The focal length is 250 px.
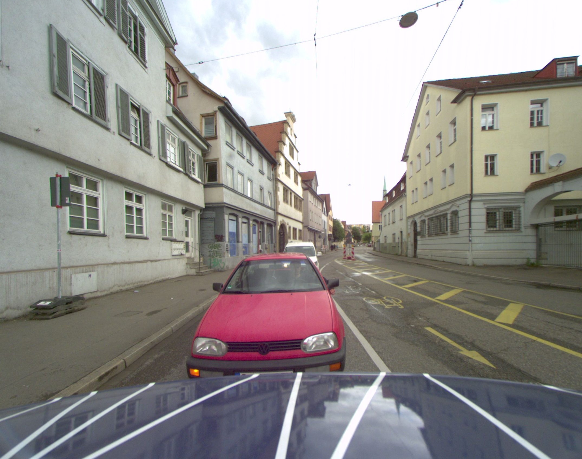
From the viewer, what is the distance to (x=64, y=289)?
6.01 metres

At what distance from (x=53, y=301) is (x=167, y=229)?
544 cm

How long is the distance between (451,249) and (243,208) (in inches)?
596

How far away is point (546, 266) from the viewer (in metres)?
13.6

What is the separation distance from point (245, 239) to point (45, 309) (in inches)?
500

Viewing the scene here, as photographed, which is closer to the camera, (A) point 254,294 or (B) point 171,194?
(A) point 254,294

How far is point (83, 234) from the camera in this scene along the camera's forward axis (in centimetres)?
690

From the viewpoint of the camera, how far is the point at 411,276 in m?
11.9

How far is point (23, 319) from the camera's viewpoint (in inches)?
201

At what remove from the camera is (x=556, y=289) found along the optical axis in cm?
818

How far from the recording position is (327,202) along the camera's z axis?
61232 mm

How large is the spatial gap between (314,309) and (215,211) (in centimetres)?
1261

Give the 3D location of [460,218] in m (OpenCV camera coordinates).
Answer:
(11.41, -0.74, 16.22)

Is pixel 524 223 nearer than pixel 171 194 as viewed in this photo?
No

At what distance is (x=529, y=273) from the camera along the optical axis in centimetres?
1156

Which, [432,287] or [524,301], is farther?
[432,287]

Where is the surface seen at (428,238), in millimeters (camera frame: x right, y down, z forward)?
(12230, 831, 21331)

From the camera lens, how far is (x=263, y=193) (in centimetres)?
2160

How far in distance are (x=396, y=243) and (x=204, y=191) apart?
2589 cm

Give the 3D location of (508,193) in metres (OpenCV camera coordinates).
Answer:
(13.35, -2.19, 14.79)

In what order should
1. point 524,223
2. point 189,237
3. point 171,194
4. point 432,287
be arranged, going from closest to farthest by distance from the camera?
1. point 432,287
2. point 171,194
3. point 189,237
4. point 524,223

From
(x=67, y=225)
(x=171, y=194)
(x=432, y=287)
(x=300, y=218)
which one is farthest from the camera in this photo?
(x=300, y=218)

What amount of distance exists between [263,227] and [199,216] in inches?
288
